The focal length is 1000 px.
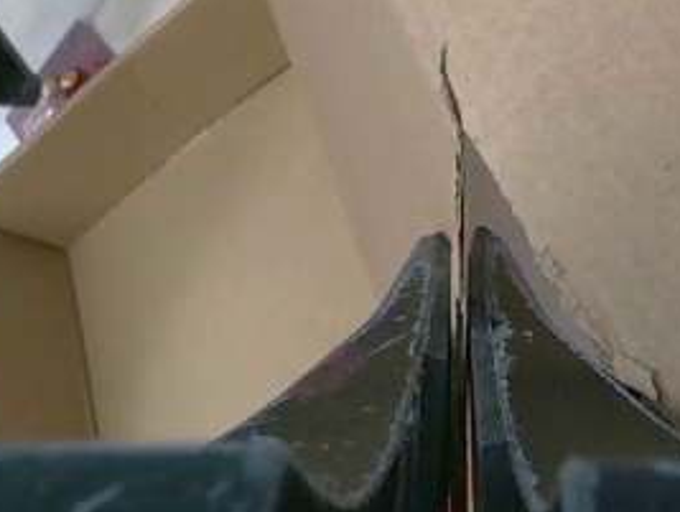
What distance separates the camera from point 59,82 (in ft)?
1.824

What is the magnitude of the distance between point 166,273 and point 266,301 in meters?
0.062

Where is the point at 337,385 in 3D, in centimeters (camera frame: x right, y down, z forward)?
(0.0, 1.1, 9.3)

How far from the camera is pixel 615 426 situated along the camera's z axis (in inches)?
3.16

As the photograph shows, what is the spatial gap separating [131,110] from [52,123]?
33 millimetres

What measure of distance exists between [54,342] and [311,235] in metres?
0.133

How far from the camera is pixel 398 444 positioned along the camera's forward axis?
0.078 m

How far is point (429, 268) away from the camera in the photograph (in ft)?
0.415

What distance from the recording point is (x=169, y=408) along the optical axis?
44.5 cm

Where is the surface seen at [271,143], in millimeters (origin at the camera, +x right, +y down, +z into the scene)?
(-30, -50, 449)

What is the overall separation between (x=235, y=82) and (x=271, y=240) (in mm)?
76

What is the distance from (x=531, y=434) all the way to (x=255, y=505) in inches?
1.92

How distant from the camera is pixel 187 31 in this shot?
426mm

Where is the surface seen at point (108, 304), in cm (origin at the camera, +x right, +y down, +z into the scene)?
(-10.4, 2.0, 48.5)

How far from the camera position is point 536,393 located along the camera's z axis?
0.292 feet

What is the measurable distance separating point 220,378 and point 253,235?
61mm

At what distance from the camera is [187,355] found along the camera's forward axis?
44.8 centimetres

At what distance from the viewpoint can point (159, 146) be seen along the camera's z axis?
47.5cm
